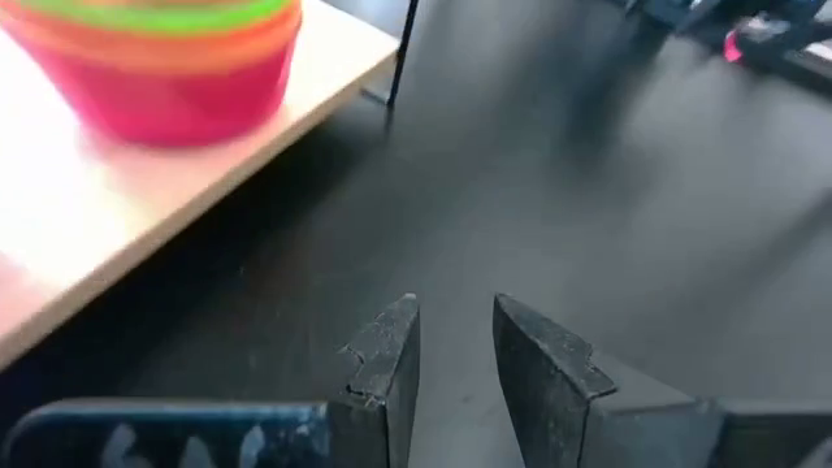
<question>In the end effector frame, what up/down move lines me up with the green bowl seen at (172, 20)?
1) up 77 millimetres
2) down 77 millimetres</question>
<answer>1</answer>
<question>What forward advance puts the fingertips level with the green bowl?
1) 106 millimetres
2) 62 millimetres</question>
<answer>2</answer>
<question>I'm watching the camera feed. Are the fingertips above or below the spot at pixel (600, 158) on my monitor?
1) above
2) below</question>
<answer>2</answer>
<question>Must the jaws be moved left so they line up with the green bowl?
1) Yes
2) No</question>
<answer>1</answer>
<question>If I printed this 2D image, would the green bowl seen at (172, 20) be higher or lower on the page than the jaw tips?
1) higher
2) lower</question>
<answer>1</answer>
